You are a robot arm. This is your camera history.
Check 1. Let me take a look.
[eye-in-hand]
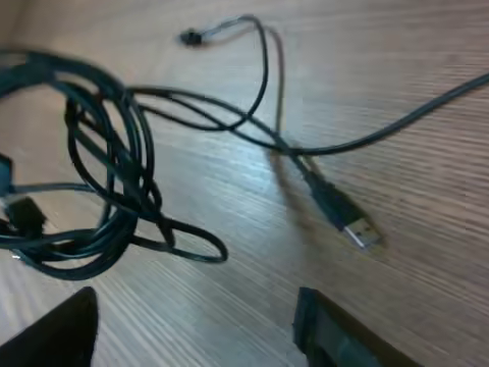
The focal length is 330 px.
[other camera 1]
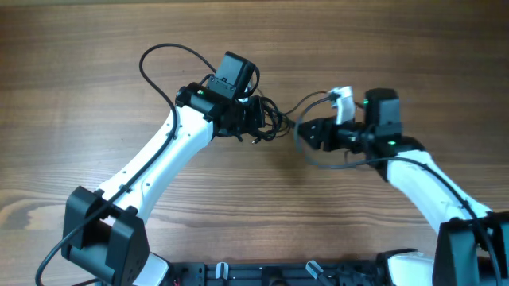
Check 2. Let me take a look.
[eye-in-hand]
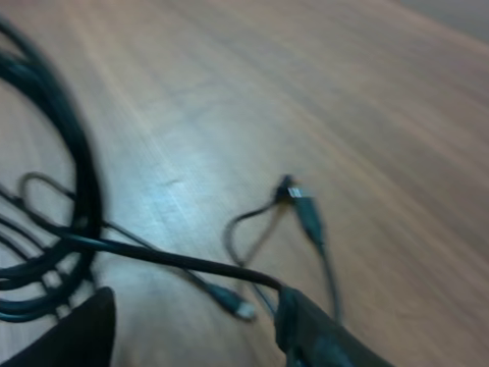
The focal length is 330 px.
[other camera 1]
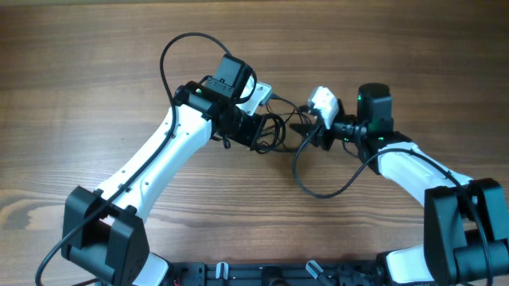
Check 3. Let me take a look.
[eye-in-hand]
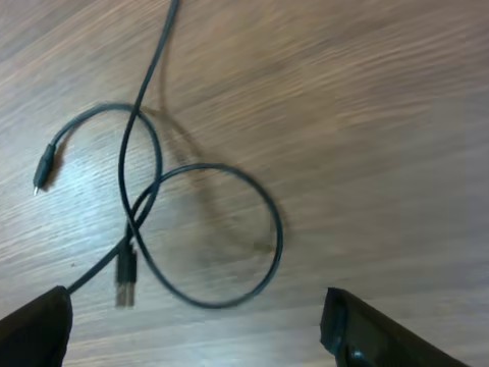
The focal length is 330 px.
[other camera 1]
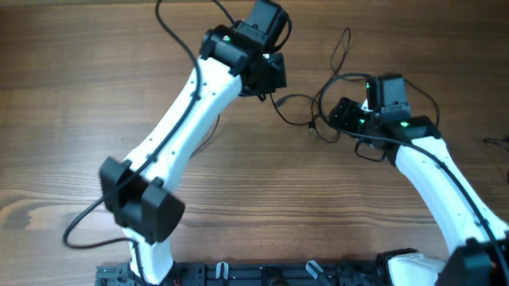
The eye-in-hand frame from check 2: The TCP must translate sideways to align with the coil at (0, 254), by 6 inches to the left.
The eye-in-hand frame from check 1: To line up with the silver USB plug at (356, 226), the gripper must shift right.
